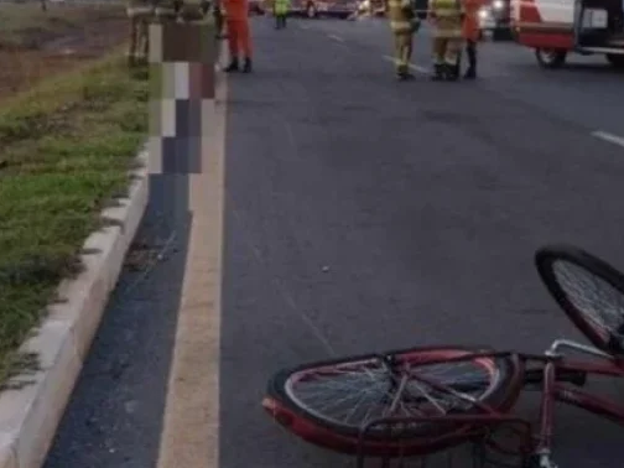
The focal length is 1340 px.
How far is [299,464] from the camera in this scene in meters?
4.03

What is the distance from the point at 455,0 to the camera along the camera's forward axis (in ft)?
61.0

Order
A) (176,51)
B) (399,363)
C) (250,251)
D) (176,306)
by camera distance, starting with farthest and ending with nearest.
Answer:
(176,51) > (250,251) > (176,306) > (399,363)

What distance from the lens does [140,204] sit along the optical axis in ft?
26.7

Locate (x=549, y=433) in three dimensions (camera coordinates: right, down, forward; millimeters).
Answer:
(679, 574, 3812)

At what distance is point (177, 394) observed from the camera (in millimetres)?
4695

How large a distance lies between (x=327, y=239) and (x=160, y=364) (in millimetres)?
2485

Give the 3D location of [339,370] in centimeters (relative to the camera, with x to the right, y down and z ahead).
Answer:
(9, 44, 428)

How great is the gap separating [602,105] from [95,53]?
66.6 ft

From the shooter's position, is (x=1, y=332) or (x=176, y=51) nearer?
(x=1, y=332)

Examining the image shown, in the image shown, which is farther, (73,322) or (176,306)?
(176,306)

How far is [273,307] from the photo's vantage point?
584 centimetres

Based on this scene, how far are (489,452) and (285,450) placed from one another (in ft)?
2.15

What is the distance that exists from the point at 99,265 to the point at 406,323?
4.64 ft

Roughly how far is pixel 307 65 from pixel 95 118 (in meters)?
11.1

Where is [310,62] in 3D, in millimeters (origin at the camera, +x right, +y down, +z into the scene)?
(-30, -3058, 24046)

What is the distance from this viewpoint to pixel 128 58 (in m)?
22.9

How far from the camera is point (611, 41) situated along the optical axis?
21.5 meters

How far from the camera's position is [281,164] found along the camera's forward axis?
10530 mm

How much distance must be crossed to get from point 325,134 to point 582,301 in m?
8.27

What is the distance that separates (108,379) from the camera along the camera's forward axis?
489 cm

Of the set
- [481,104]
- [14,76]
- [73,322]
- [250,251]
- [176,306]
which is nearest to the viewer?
[73,322]
